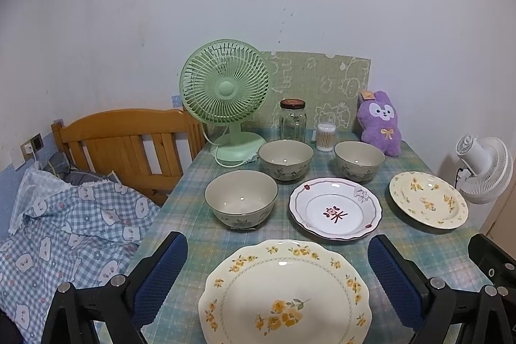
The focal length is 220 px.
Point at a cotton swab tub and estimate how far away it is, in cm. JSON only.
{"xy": [326, 136], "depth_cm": 62.3}
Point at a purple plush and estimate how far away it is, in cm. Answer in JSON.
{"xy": [380, 124], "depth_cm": 60.6}
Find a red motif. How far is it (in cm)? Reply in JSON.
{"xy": [335, 209], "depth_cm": 42.2}
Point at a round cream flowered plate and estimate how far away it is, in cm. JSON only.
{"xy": [429, 200], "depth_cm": 43.1}
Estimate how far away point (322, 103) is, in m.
0.707
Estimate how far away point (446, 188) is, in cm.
42.9
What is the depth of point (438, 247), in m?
0.321
